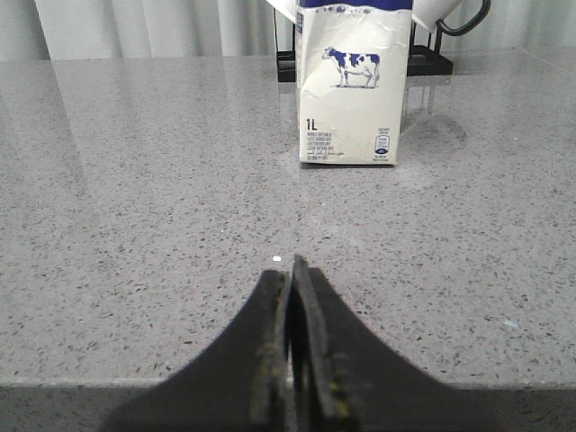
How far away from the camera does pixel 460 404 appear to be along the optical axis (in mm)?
60

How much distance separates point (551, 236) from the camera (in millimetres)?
247

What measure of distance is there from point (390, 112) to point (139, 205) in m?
0.184

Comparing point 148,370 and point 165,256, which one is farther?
point 165,256

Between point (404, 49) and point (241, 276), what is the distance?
18.1 cm

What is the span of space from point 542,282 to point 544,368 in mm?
55

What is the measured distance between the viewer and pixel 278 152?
367mm

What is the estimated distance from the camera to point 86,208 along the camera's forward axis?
0.296 metres

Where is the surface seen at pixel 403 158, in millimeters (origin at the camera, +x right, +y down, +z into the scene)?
(90, -29, 347)

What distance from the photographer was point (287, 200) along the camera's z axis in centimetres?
29.5

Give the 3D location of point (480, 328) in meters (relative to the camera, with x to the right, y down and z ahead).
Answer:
(0.082, 0.056, 0.190)

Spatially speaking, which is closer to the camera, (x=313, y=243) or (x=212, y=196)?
(x=313, y=243)

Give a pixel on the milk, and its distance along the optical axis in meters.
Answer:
(350, 90), 0.304 meters

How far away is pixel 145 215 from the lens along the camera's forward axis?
28.4 centimetres

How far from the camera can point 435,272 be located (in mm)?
223

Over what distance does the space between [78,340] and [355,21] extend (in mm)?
239

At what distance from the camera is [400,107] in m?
0.309

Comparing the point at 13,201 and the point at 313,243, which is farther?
the point at 13,201
